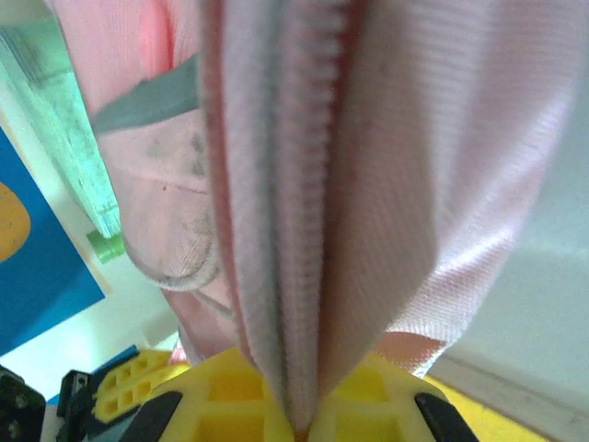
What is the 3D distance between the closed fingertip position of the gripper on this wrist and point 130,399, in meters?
0.210

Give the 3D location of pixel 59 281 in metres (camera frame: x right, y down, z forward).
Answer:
(-0.414, 0.107, 0.635)

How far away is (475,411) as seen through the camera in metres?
0.178

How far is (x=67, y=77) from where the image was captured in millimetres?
373

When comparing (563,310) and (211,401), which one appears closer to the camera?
(211,401)

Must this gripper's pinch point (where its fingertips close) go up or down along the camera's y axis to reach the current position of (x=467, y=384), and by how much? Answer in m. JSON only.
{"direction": "down", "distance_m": 0.049}

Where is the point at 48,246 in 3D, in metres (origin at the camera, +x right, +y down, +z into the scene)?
(-0.419, 0.043, 0.614)

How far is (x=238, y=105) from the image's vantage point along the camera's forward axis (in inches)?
2.68

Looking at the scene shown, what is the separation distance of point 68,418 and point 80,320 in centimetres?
49.0

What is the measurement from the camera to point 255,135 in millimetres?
68

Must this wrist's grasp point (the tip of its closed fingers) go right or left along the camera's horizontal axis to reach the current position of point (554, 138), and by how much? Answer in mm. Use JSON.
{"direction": "right", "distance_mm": 79}

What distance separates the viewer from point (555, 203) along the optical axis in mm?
121

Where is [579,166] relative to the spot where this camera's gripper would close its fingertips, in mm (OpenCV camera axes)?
(87, -51, 17)

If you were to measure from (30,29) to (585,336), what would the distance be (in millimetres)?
489

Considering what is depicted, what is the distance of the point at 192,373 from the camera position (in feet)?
0.229

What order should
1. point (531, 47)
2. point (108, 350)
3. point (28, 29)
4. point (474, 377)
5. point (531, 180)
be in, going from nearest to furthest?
point (531, 47)
point (531, 180)
point (474, 377)
point (28, 29)
point (108, 350)

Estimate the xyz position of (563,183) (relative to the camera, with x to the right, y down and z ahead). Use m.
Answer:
(0.088, -0.012, 0.116)

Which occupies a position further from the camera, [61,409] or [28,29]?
[28,29]

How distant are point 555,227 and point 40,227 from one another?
2.304 ft

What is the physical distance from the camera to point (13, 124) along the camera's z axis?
0.552 metres

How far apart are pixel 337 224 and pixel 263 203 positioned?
0.061ft

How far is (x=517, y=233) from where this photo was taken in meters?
0.134

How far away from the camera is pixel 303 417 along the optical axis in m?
0.061

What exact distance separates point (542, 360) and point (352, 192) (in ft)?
0.453

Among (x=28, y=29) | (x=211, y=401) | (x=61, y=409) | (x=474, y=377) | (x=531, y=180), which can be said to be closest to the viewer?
(x=211, y=401)

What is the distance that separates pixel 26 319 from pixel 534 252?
2.444ft

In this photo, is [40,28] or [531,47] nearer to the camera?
[531,47]
